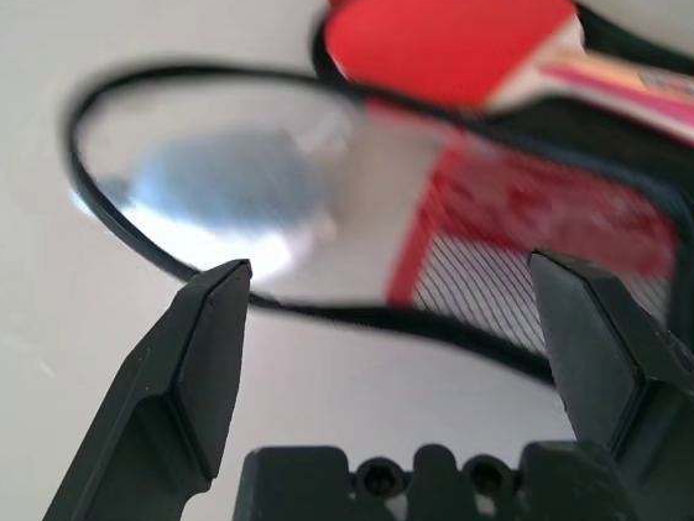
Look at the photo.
viewer distance to the surface at [604, 178] ... 237 millimeters
line length the surface at [604, 178] to the paddle near [452, 36] ... 147 millimeters
more distant: the case near [541, 220] or the paddle near [452, 36] ... the paddle
spatial distance the surface at [55, 290] to the case near [541, 220] ... 242 millimeters
the surface at [685, 453]/the surface at [186, 170] closer to camera ... the surface at [685, 453]
camera proximity the surface at [55, 290] vs the surface at [416, 384] ... the surface at [416, 384]
the surface at [468, 188] depth from viewpoint ... 238 millimeters
